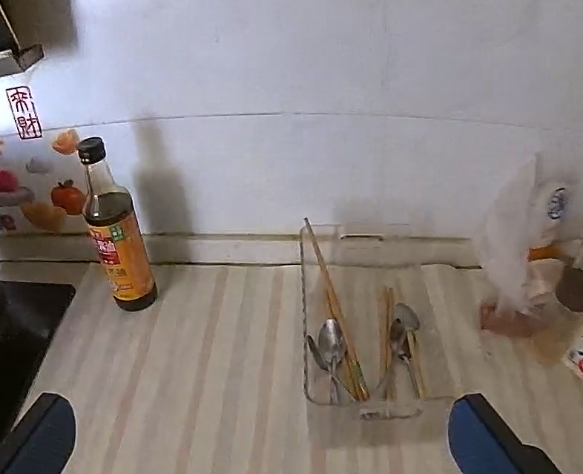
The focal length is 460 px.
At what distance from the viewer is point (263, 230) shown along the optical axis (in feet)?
2.09

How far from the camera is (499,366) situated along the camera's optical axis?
1.656 feet

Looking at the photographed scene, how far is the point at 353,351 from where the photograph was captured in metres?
0.52

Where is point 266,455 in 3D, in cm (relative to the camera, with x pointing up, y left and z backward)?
(-22.4, 2.3, -42.8)

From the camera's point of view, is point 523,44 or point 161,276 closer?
point 523,44

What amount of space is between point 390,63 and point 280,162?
186 mm

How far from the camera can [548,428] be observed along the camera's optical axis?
16.95 inches

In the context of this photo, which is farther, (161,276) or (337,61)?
(161,276)

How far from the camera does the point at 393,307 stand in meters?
0.59

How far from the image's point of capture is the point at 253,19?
0.45 m

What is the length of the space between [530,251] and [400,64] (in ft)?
0.92

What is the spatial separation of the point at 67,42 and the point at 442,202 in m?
0.52

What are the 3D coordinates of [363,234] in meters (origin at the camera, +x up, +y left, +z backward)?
(0.003, -0.102, -0.632)

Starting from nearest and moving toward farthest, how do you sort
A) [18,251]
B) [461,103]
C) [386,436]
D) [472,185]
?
[386,436] < [461,103] < [472,185] < [18,251]

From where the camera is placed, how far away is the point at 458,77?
0.48 meters

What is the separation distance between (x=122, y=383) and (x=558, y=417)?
1.725 ft

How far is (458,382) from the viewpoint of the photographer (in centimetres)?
49.2

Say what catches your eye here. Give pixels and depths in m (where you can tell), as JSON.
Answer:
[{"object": "clear plastic tray", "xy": [360, 347]}, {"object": "soy sauce bottle", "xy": [116, 234], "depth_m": 0.510}]
